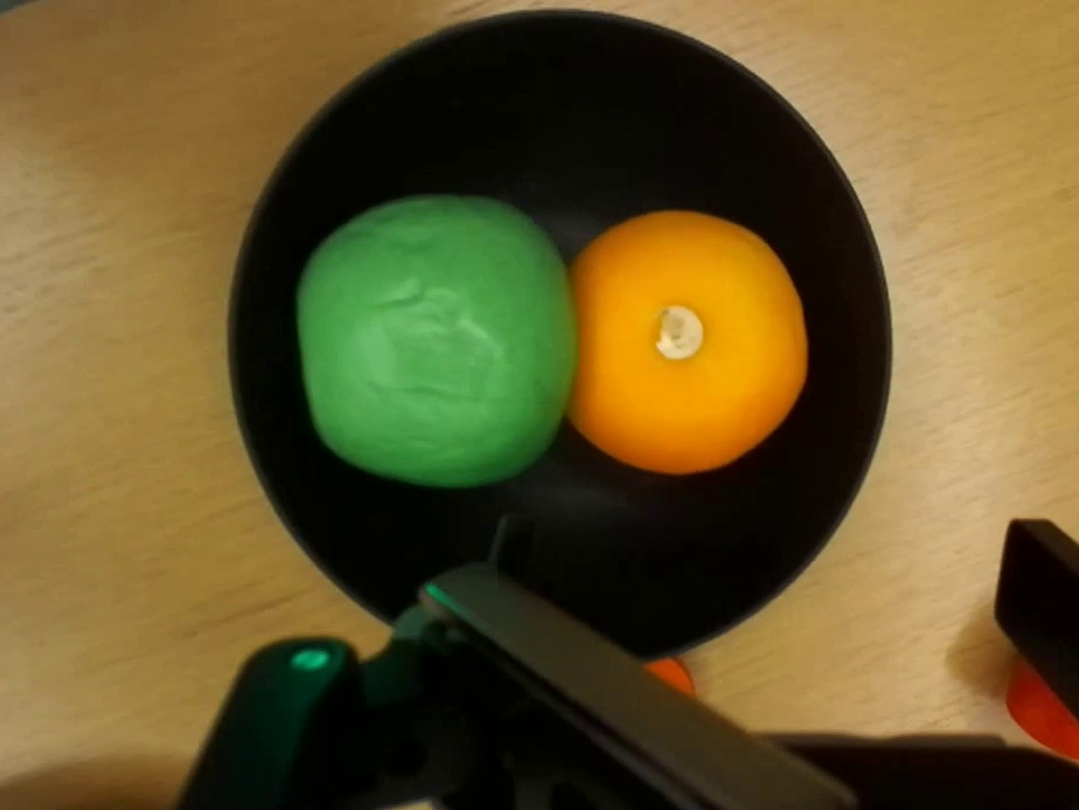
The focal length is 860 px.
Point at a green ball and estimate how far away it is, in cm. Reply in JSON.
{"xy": [436, 302], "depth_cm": 21.5}
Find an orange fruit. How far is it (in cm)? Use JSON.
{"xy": [689, 378], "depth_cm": 24.2}
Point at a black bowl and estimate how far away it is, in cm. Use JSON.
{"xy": [565, 112], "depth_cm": 26.6}
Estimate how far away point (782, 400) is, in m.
0.253
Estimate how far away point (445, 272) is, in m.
0.217
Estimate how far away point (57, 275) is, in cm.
27.1
